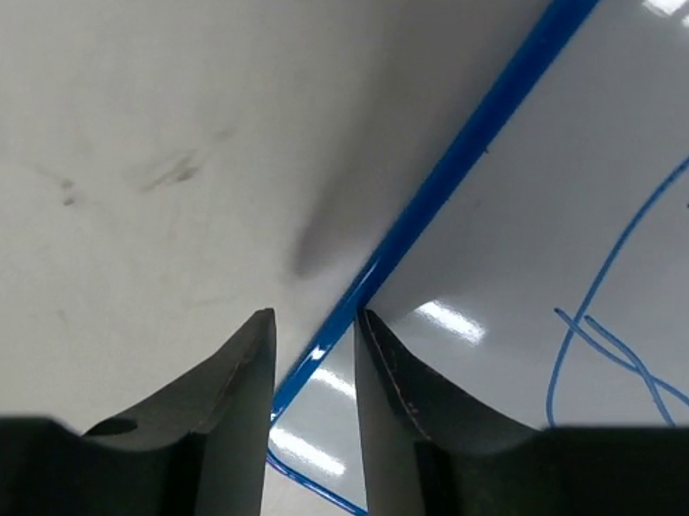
<question>What's the distance to the spot at column 300, row 271 from the camera position?
Options: 0.154 meters | 0.311 meters | 0.626 meters | 1.261 meters</question>
<answer>0.154 meters</answer>
<question>Can you tell me whether the spot at column 317, row 400 or the spot at column 644, row 356 is closer to the camera?
Options: the spot at column 644, row 356 | the spot at column 317, row 400</question>
<answer>the spot at column 644, row 356</answer>
<question>what is distance of the spot at column 139, row 154 to the camera
Options: 0.077 meters | 0.542 meters | 0.147 meters | 0.283 meters</question>
<answer>0.147 meters</answer>
<question>Compute the depth of the spot at column 456, row 191 in camera coordinates.
Options: 0.125 meters | 0.072 meters</question>
<answer>0.125 meters</answer>
<question>Say the depth of the spot at column 101, row 16.
Options: 0.270 meters | 0.126 meters</question>
<answer>0.126 meters</answer>
<question>The spot at column 660, row 147 is how far from the camera?
Options: 0.067 meters | 0.106 meters</question>
<answer>0.106 meters</answer>
<question>Distance between the spot at column 644, row 356 and the spot at column 101, row 16 please
Options: 0.154 meters | 0.248 meters</question>
<answer>0.154 meters</answer>
